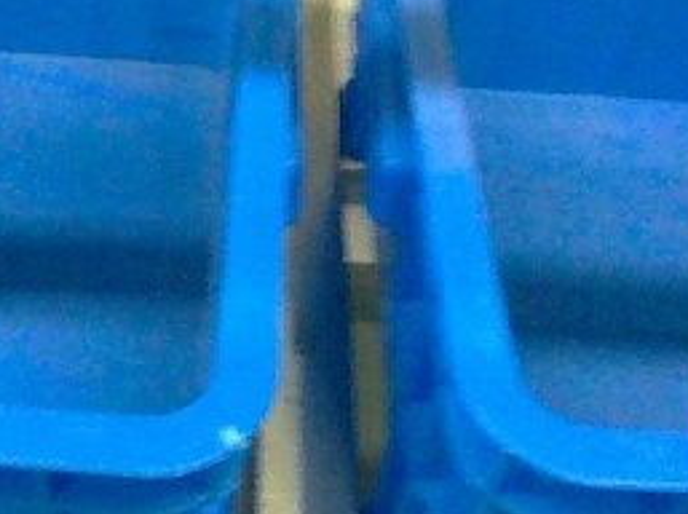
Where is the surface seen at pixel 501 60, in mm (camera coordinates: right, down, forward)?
(78, -99, 554)

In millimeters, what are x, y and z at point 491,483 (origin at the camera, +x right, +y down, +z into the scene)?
(33, 53, 265)

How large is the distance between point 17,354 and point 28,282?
0.122ft

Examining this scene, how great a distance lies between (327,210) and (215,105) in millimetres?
91

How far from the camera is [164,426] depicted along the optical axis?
0.789 feet

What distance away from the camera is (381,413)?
43.7 cm

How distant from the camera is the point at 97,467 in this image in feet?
0.758

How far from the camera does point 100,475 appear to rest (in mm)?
233

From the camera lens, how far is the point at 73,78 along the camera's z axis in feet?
1.738

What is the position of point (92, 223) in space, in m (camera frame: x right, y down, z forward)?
(-0.114, -0.014, 0.479)

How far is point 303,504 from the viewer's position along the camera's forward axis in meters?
0.393

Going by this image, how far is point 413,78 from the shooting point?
0.331 metres

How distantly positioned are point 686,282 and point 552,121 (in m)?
0.105

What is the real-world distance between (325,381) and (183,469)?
19.6 cm

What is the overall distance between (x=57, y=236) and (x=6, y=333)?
0.179ft

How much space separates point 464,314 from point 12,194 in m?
0.283

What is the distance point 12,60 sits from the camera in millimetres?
532

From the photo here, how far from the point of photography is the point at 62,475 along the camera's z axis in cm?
25.0
